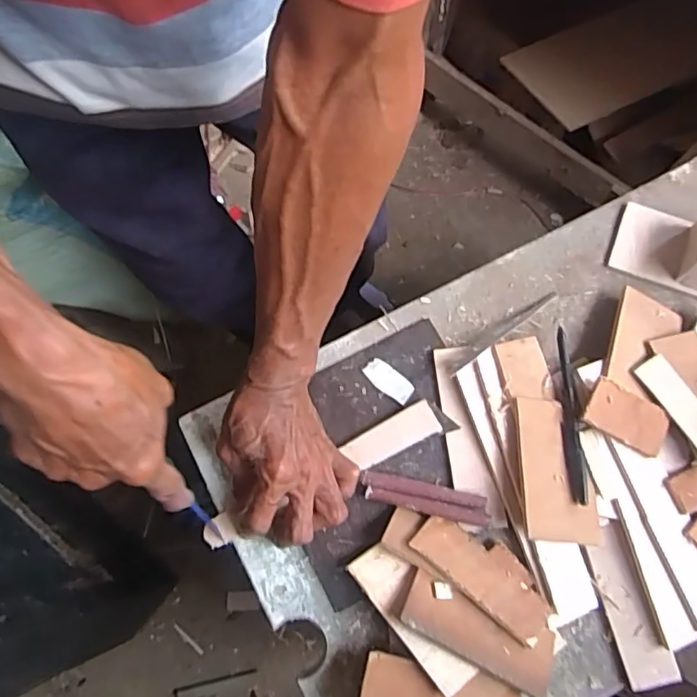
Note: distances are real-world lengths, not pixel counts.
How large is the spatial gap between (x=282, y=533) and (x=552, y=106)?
104.0 cm

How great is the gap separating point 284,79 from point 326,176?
0.049 metres

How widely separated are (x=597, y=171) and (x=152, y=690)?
1.181 metres

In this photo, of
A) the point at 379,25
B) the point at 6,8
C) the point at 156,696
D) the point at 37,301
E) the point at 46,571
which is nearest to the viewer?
the point at 379,25

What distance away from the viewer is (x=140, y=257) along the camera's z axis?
0.645 metres

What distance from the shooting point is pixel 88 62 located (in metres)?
0.401

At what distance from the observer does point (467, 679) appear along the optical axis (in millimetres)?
384

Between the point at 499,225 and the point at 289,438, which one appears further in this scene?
the point at 499,225

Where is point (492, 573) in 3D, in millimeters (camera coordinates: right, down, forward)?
(111, 173, 426)

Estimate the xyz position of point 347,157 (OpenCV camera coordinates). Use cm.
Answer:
(0.0, -9.6, 29.0)

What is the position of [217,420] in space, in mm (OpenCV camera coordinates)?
(-112, 62, 481)

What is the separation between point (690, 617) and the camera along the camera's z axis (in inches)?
16.53

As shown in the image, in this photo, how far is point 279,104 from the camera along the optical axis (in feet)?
0.926

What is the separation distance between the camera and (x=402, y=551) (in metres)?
0.424

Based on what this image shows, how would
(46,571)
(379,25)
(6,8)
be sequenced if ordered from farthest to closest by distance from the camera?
(46,571)
(6,8)
(379,25)

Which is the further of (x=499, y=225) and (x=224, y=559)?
(x=499, y=225)

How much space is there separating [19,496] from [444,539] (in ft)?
1.976

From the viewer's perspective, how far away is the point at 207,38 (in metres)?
0.384

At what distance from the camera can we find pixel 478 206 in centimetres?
120.4

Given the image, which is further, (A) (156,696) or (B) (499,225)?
(B) (499,225)

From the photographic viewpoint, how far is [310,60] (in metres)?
0.261

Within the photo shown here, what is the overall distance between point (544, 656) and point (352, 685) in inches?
5.64

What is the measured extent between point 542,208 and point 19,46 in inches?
41.13
